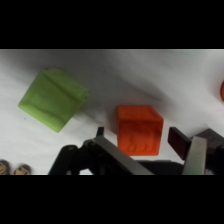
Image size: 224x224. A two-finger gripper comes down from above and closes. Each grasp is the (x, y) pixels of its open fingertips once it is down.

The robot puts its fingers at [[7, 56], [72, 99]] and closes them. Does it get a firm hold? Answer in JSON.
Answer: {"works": false, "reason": "finger_hits_object"}

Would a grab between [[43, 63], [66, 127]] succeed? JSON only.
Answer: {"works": true}

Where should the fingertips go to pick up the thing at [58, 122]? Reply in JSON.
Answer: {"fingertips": [[31, 74], [89, 115]]}

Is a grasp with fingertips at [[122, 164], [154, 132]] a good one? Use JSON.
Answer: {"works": false, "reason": "finger_hits_object"}

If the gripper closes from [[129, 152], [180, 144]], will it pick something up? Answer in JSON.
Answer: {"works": false, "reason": "slips"}

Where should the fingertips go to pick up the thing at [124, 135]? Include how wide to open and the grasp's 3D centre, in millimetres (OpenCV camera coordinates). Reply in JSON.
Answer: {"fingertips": [[106, 129], [166, 123]], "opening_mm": 89, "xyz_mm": [35, 19, 179]}

